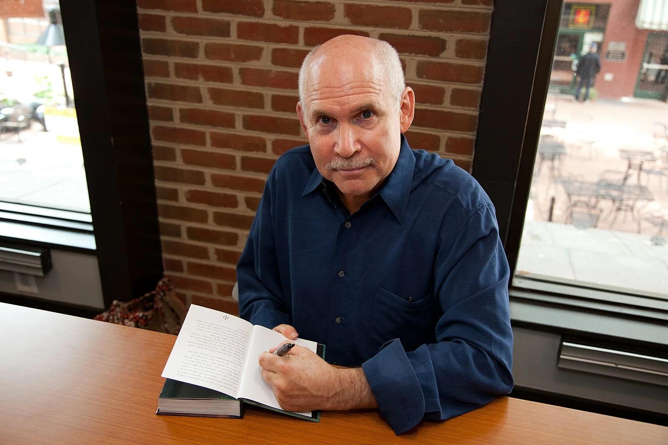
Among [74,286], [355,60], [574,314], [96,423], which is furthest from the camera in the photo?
[74,286]

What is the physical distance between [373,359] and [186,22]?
5.07ft

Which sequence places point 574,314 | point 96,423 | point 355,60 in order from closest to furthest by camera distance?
point 96,423, point 355,60, point 574,314

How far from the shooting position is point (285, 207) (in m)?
1.40

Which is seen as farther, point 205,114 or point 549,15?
point 205,114

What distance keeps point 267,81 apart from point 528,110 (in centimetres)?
98

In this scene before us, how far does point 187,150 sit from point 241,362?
1320 mm

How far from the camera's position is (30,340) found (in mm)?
1168

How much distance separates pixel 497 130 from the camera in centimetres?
169

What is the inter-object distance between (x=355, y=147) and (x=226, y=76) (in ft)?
3.31

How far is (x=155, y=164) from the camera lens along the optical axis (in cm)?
216

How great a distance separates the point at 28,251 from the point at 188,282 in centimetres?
76

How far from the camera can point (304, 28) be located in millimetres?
1799

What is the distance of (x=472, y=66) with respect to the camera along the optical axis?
5.60ft

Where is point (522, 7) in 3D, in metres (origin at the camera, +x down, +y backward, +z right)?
(-0.68, -1.55, 0.60)

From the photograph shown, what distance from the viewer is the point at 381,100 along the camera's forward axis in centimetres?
115

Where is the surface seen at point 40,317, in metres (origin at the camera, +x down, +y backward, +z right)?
(0.24, -1.24, -0.75)

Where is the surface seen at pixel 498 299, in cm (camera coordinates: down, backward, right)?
(17, -108, 37)

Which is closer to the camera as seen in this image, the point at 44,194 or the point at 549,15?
the point at 549,15

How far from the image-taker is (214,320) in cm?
104

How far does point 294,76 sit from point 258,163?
39cm

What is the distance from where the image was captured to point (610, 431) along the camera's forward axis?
953mm
